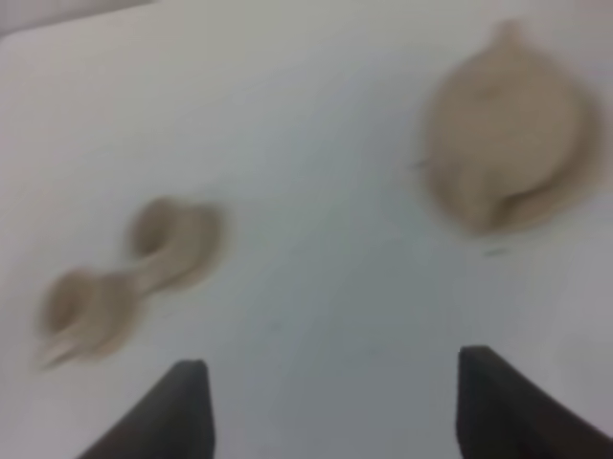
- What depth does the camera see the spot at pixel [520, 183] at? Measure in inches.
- 13.1 in
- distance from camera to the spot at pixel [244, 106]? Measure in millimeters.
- 535 mm
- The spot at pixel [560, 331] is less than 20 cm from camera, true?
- nope
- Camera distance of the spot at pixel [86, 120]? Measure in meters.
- 0.664 m
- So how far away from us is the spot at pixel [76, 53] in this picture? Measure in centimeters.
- 74.4 cm
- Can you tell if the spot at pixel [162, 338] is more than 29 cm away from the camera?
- yep
